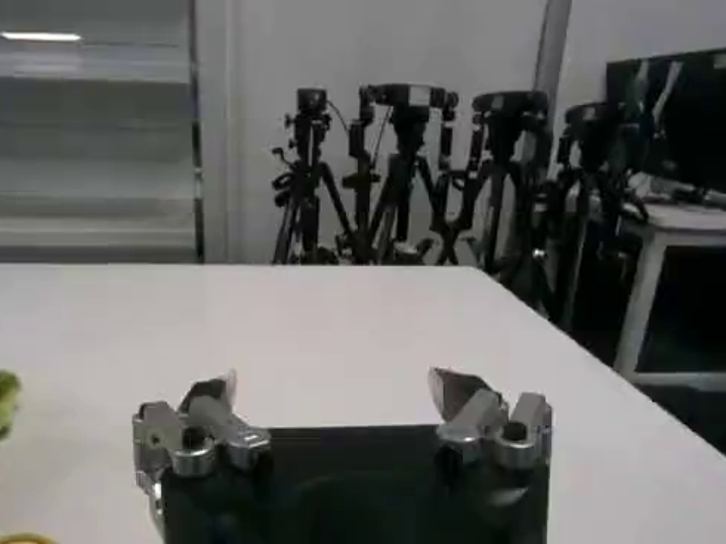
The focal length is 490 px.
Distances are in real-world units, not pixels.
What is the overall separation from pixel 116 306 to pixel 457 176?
1.135m

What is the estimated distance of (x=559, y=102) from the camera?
177.8 centimetres

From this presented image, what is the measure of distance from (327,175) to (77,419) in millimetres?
1025

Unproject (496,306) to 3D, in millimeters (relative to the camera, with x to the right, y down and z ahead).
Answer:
(159, 42, 605)

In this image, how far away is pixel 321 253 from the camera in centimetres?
123.5

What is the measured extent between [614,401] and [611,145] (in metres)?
1.126

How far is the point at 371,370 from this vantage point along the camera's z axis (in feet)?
1.422

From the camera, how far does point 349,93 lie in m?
1.644

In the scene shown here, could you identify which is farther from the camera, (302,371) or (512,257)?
(512,257)

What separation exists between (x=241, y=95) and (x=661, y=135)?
4.227 ft

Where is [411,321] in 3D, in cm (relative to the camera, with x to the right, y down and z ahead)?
(5.2, 5.4, 54.3)

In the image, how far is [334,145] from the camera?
165.2 centimetres

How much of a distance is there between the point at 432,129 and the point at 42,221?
46.77 inches

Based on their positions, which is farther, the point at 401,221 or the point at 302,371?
the point at 401,221

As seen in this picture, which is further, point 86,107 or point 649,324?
point 649,324

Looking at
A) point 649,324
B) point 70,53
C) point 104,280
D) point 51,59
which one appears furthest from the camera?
point 649,324

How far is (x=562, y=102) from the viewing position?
1.783 meters

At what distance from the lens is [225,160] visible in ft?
5.113

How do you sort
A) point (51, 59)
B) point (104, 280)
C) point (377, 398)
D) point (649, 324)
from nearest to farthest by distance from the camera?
point (377, 398)
point (104, 280)
point (51, 59)
point (649, 324)

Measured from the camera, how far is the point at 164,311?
525 mm

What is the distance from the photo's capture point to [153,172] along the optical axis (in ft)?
4.622

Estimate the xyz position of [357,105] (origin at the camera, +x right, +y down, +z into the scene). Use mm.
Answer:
(-23, -558, 1660)

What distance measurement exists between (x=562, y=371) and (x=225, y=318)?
338mm
